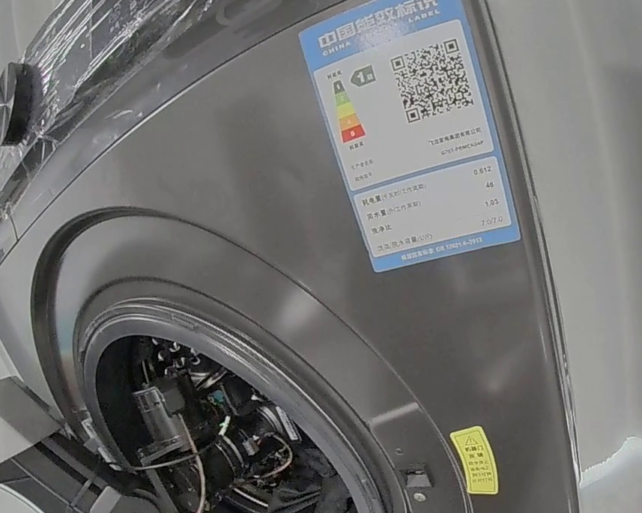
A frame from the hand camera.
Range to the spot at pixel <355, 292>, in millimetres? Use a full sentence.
The range from the camera to the spot at pixel <355, 292> is 188 millimetres.

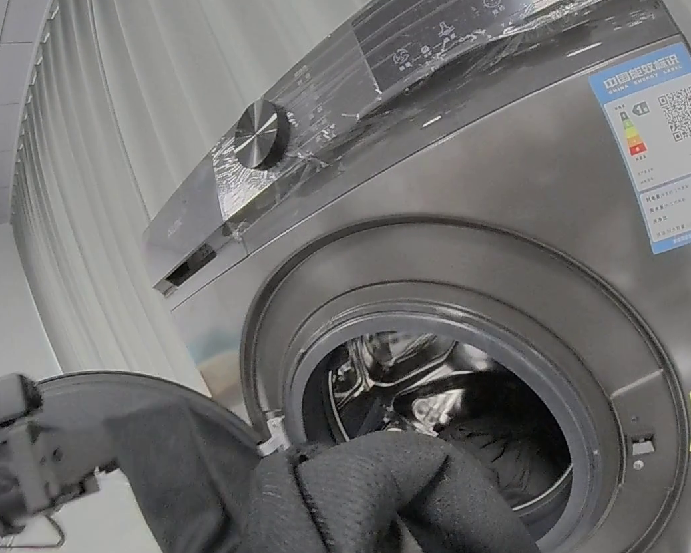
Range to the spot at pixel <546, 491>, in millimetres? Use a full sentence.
The range from the camera to the spot at pixel <546, 491> is 302 millimetres.

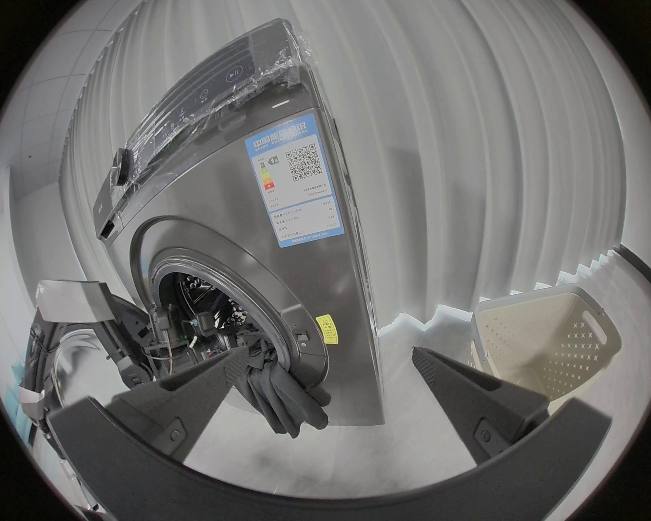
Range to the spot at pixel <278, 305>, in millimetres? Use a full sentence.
The range from the camera to the spot at pixel <278, 305> is 225 millimetres.

